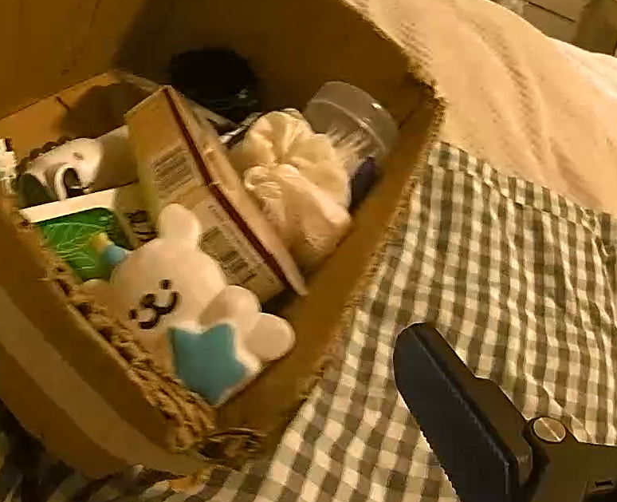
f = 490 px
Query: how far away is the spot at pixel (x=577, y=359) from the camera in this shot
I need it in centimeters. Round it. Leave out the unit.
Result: 32
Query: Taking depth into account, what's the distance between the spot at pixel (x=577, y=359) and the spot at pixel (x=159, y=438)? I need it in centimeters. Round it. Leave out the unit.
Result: 32
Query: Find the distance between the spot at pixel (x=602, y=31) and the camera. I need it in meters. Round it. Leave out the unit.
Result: 1.82
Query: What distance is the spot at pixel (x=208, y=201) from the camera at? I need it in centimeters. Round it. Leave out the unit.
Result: 18
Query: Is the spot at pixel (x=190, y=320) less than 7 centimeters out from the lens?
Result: nope
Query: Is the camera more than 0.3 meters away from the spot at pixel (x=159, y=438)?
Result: nope
